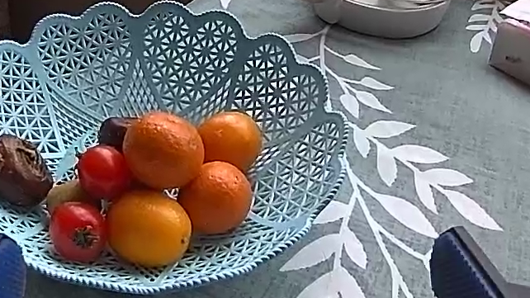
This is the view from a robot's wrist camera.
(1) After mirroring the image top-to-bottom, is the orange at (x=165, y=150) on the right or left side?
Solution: left
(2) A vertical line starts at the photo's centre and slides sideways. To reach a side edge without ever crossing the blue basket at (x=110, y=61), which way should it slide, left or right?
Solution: right
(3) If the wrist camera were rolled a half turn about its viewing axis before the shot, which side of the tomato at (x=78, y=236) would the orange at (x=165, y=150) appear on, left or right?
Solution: left
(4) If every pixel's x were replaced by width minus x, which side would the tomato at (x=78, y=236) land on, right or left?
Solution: right
